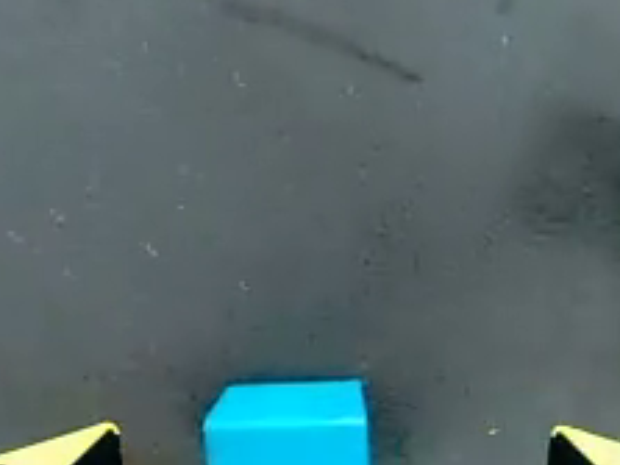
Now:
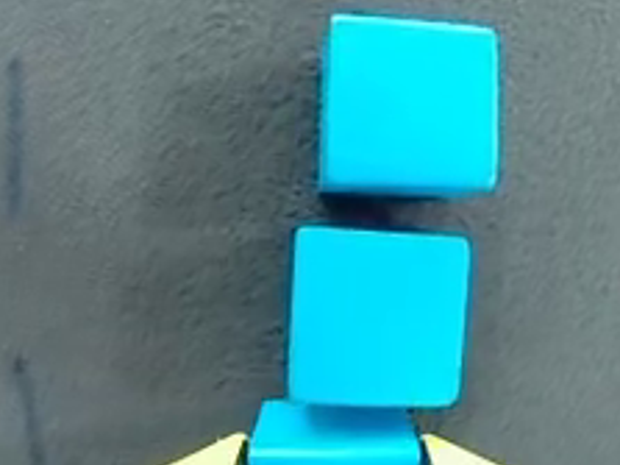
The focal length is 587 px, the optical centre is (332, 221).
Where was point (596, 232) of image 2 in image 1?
out of view
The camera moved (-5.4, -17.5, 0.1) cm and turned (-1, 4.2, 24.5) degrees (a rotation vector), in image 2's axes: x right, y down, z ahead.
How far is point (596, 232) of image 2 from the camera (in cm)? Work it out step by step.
Match in image 1: out of view, so can't triangulate
Depth ~ 13.2 cm
